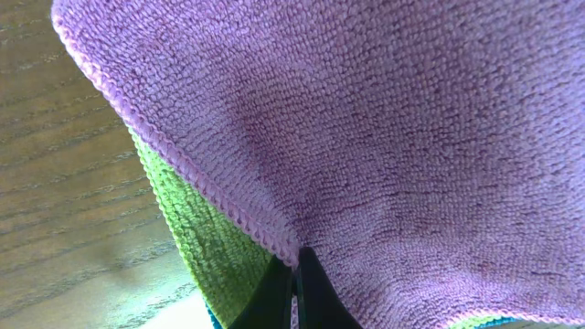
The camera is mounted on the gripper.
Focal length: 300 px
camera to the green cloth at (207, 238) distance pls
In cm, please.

9.6 cm

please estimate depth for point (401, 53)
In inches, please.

2.4 in

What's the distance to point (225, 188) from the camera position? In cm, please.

7.8 cm

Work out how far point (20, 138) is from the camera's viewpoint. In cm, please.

11.0 cm

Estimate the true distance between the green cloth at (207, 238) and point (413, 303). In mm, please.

74 mm

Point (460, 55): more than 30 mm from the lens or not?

yes

